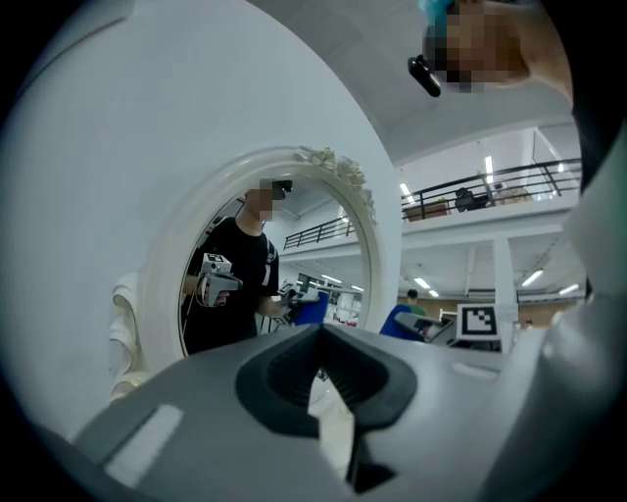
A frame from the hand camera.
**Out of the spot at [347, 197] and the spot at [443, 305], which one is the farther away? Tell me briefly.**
Farther: the spot at [443, 305]

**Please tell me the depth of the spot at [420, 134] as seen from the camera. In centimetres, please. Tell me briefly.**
Close to 269 centimeters.

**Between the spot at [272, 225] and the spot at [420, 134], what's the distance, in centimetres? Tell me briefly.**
Just about 572 centimeters.

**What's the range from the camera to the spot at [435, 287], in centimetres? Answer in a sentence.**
The camera is 455 centimeters from the spot at [435, 287].

